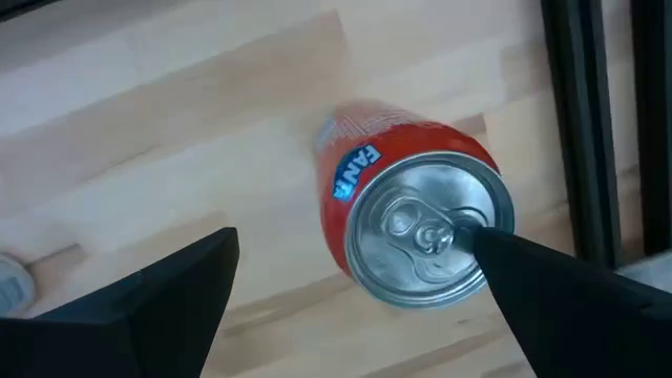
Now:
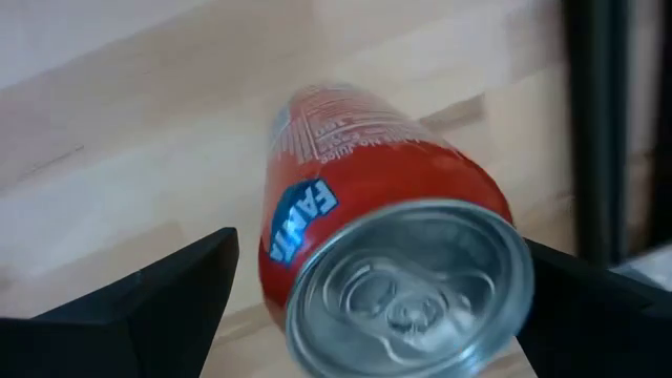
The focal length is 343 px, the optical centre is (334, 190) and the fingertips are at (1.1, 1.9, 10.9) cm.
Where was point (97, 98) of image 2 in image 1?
[176, 105]
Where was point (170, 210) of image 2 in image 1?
[223, 201]
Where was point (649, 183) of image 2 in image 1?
[638, 198]
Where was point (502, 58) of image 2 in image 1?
[498, 82]
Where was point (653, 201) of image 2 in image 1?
[644, 214]
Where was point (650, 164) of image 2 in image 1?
[637, 180]
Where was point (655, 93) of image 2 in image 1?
[634, 117]
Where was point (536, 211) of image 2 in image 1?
[538, 217]
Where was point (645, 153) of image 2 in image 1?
[630, 170]
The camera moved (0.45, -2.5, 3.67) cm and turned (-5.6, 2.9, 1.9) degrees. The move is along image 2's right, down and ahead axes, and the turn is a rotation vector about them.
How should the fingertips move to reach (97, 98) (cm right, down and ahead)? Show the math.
Match in image 1: (176, 105)
Lens distortion: small
Corrected for the turn = (176, 105) rotated by (5.6, -2.9, -1.9) degrees = (146, 72)
Parallax in x = 146 - 97 = 49 px
Pixels from centre = 146 - 334 = -188 px
Depth = (focal length · move right - pixels from centre · move ahead) / parallax = (343 · 0.45 - (-188) · 3.67) / 49 = (154.35 - (-689.96)) / 49 = 844.31 / 49 = 17.2 cm
Right of the camera ≈ -12.1 cm
Down from the camera ≈ -4.7 cm
Offset = (right, down, depth) - fingertips = (-12.1, -4.7, 17.2) - (1.1, 1.9, 10.9) = (-13.2, -6.6, 6.3) cm
Between the fingers? no
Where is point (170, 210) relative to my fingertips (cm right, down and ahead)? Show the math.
Match in image 1: (223, 201)
Lens distortion: small
Corrected for the turn = (223, 201) rotated by (5.6, -2.9, -1.9) degrees = (203, 171)
Parallax in y = 171 - 210 = -39 px
Pixels from centre = 171 - 190 = -19 px
Depth = (focal length · move down - pixels from centre · move ahead) / parallax = (343 · (-2.5) - (-19) · 3.67) / (-39) = (-857.5 - (-69.73)) / (-39) = -787.77 / (-39) = 20.2 cm
Right of the camera = (x - centre x) · depth / focal length = (170 - 334) · 20.2 / 343 = -9.7 cm
Down from the camera = (y - centre y) · depth / focal length = (210 - 190) · 20.2 / 343 = 1.2 cm
Offset = (right, down, depth) - fingertips = (-9.7, 1.2, 20.2) - (1.1, 1.9, 10.9) = (-10.8, -0.7, 9.3) cm
Between the fingers? no
